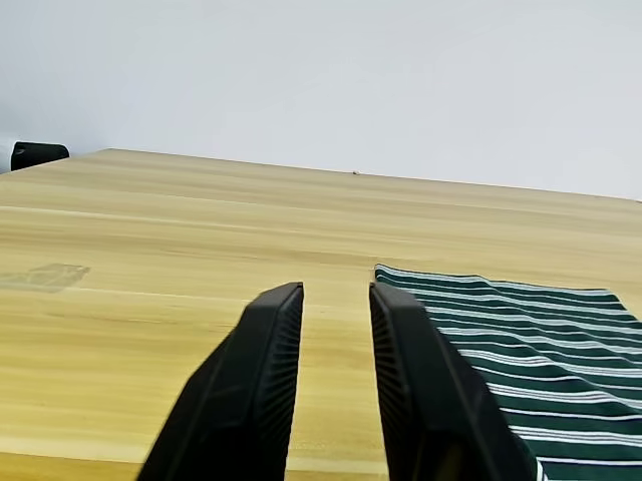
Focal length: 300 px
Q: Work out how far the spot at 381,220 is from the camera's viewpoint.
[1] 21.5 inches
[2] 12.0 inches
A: 1
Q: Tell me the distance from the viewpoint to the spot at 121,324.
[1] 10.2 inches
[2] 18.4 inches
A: 1
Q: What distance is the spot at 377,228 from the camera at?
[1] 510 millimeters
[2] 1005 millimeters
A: 1
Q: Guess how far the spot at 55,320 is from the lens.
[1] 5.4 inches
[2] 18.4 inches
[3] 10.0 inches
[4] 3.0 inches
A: 3
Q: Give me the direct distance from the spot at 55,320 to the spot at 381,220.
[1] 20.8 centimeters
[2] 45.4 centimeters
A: 2
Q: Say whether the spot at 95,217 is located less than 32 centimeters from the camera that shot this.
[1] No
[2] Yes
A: 1
